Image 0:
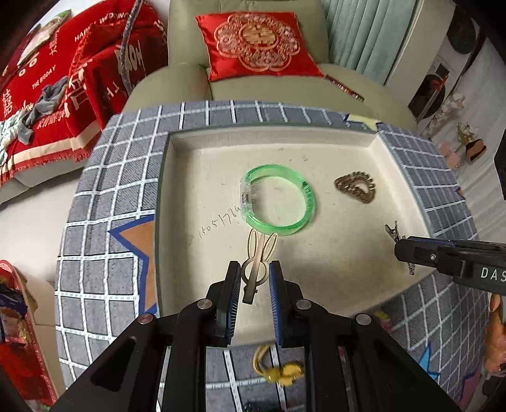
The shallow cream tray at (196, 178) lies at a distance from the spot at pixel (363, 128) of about 299 mm.
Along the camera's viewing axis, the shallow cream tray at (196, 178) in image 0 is 201 mm out.
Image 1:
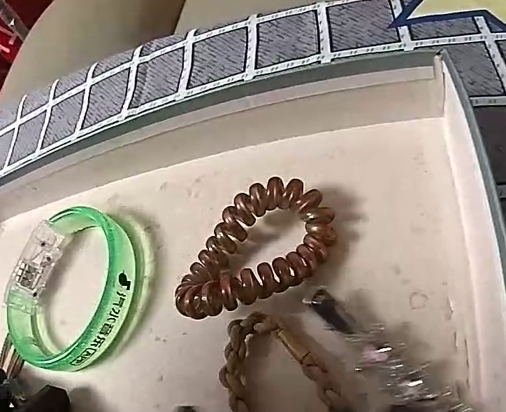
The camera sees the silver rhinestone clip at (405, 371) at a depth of 118 mm.
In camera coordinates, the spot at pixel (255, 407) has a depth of 130 mm.
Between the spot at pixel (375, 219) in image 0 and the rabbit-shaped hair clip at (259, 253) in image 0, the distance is 156 mm.
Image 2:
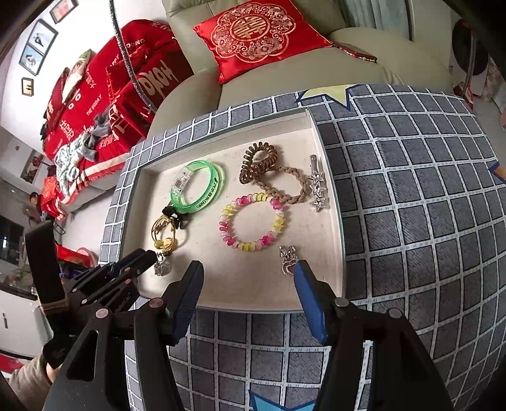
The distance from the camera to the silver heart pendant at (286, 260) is 182 mm.
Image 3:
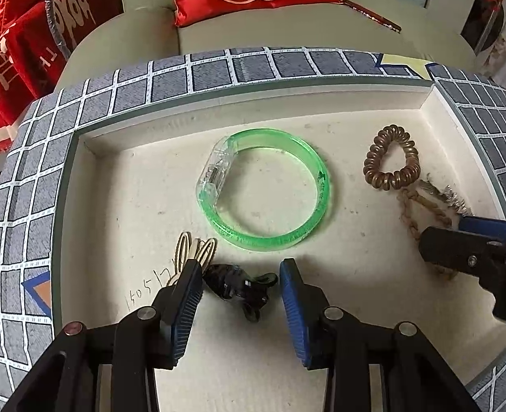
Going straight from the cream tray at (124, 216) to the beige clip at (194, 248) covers 54 mm.
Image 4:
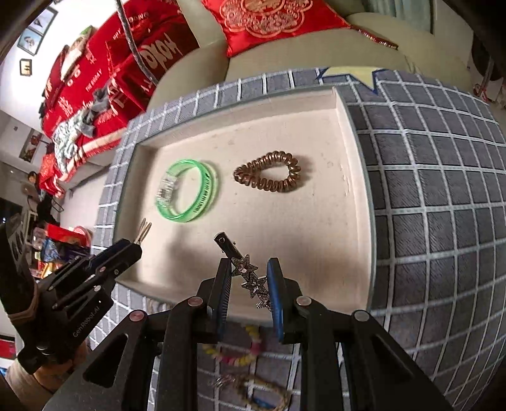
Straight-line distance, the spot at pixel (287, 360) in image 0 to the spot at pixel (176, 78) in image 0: 646 mm.
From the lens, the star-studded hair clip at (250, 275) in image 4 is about 125 mm away.
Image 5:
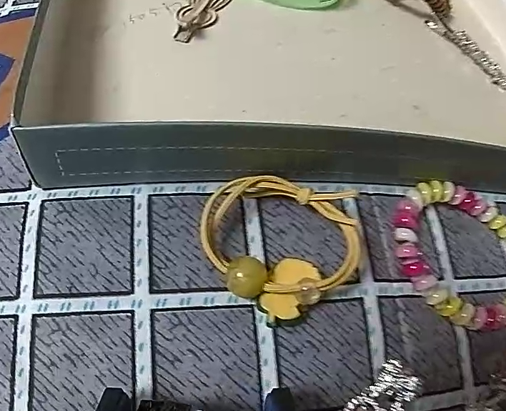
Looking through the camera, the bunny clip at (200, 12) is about 210 mm away.
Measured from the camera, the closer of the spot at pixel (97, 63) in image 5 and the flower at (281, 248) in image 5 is the flower at (281, 248) in image 5.
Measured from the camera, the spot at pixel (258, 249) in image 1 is 157 mm away.
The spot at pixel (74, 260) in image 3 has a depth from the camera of 119 mm.
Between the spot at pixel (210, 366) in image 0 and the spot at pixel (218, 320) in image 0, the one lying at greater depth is the spot at pixel (210, 366) in image 0.
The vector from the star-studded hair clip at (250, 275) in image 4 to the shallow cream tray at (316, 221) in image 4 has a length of 75 mm.
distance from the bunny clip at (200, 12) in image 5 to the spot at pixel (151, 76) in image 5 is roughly 54 mm
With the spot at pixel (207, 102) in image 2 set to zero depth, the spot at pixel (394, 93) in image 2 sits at -328 mm.
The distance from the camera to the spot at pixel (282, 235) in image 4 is 167 mm.
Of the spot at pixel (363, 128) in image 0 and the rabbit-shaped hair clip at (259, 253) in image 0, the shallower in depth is the rabbit-shaped hair clip at (259, 253) in image 0.
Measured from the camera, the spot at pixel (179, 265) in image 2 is 230 mm away.
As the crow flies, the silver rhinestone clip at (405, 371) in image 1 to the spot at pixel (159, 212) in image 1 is 120 mm.
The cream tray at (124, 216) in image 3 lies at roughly 145 mm from the camera.
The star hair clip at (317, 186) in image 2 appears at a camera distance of 190 mm.
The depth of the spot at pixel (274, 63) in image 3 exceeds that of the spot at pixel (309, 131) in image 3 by 40 mm.
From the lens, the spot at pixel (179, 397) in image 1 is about 141 mm away.
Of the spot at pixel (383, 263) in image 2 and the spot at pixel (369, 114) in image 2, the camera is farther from the spot at pixel (369, 114) in image 2.
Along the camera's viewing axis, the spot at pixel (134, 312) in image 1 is 166 mm out.
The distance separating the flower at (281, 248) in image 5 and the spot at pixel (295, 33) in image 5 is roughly 121 mm.
